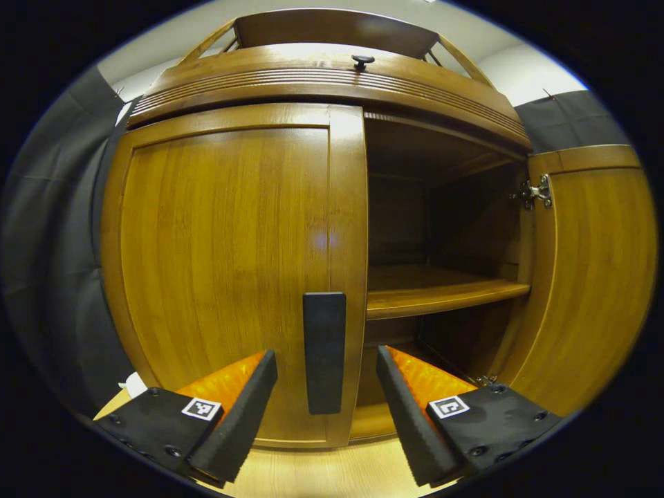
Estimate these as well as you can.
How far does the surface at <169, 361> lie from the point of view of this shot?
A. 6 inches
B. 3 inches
A
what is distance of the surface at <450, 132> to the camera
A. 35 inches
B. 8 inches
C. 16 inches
B
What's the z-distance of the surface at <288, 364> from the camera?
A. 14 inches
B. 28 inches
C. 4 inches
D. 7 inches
D
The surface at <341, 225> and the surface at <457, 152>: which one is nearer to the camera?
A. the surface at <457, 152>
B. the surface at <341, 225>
B
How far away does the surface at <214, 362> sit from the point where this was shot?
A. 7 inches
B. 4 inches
A
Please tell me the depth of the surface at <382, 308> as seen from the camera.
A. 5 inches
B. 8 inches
B
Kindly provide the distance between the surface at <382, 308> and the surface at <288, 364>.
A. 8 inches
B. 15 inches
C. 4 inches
C
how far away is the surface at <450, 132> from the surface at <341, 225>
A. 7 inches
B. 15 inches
A
